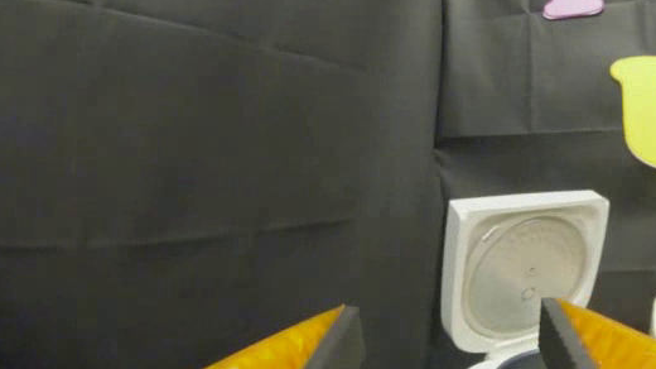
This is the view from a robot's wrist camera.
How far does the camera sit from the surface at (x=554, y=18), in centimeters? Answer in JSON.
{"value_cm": 98.0}

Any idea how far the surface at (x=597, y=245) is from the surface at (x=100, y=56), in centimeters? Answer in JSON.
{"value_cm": 86.9}

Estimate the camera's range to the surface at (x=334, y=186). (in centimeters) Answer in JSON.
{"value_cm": 98.0}

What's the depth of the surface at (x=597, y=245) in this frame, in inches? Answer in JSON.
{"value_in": 20.5}

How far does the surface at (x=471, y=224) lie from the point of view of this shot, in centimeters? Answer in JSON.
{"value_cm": 47.9}

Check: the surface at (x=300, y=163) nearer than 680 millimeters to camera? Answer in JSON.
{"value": false}

